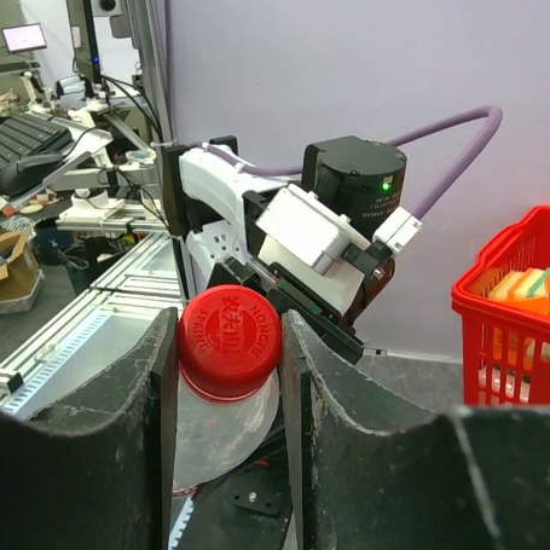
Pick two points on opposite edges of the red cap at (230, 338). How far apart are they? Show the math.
Physical size ≈ 3.3 cm
Edge pixels: (230, 285), (230, 400)
Size in the image = 400 - 285 = 115 px
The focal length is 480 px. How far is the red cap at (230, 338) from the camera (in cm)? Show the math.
Depth = focal length · physical size / size in the image = 480 · 3.3 / 115 = 13.8 cm
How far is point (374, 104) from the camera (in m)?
0.709
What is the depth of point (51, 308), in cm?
262.5
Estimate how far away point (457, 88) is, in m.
0.665
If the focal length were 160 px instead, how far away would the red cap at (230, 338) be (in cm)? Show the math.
Depth = focal length · physical size / size in the image = 160 · 3.3 / 115 = 4.6 cm
